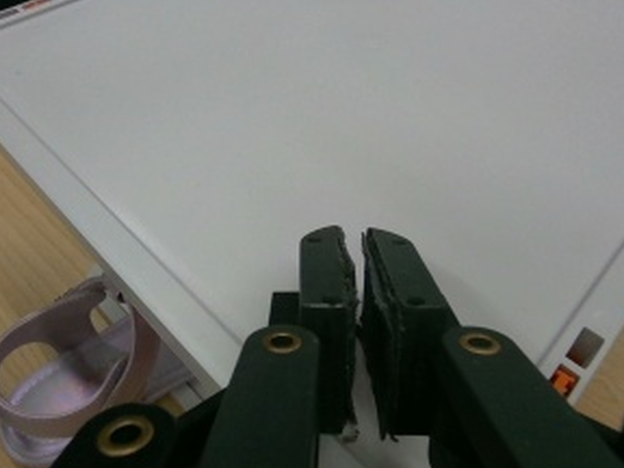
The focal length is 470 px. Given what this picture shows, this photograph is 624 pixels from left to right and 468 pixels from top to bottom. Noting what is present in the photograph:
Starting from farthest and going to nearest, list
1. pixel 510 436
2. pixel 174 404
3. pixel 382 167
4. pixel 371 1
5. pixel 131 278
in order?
pixel 174 404
pixel 371 1
pixel 382 167
pixel 131 278
pixel 510 436

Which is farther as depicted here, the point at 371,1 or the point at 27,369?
the point at 27,369

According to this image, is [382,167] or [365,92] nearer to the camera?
[382,167]

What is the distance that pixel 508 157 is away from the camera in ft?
0.469

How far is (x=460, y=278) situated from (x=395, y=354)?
0.048 m

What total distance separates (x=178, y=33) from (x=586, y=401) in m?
0.286

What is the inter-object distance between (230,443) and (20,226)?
35.8cm

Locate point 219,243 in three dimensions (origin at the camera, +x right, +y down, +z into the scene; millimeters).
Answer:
(-24, 3, 122)

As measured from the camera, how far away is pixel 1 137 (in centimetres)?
14.5

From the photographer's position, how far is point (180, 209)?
0.129 meters

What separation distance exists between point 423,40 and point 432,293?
0.461ft

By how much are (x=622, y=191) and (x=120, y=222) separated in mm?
140

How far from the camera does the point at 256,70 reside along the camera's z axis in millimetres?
171

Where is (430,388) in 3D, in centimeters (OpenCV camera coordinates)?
(1.9, 2.5, 7.4)

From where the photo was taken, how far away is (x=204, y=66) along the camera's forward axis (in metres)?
0.173

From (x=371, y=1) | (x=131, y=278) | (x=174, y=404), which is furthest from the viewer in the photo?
(x=174, y=404)

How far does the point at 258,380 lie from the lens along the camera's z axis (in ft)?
0.199

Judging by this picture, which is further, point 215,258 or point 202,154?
point 202,154

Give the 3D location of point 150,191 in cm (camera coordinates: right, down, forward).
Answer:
(-4.6, -1.2, 13.3)

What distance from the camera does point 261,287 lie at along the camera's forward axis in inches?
4.41

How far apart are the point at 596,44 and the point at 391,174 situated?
0.376ft

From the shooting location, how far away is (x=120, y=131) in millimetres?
150

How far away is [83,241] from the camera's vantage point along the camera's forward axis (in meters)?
0.124
